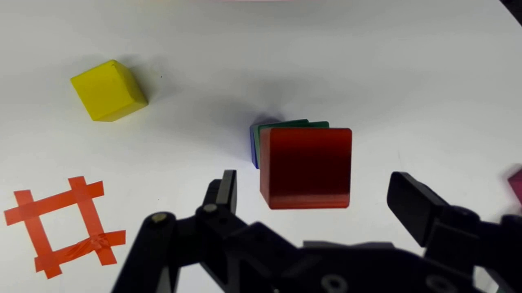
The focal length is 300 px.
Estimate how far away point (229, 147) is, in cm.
37.2
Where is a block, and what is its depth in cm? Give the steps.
Location: (106, 86)
Endpoints: (83, 104), (134, 79)
Size in pixels = sqrt((134 - 83)**2 + (104 - 79)**2) = 57 px
Physical size ~ 5.9 cm
Distance from the camera = focal length * physical size / size in pixels = 300 * 5.9 / 57 = 31.1 cm
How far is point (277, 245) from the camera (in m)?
0.092
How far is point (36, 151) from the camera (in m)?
0.347
